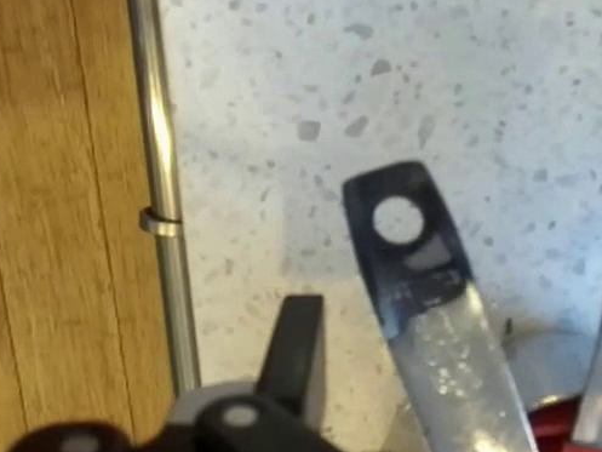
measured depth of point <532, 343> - 21 cm
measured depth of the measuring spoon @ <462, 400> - 15 cm
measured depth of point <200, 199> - 20 cm
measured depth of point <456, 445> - 15 cm
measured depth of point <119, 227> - 119 cm
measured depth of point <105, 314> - 122 cm
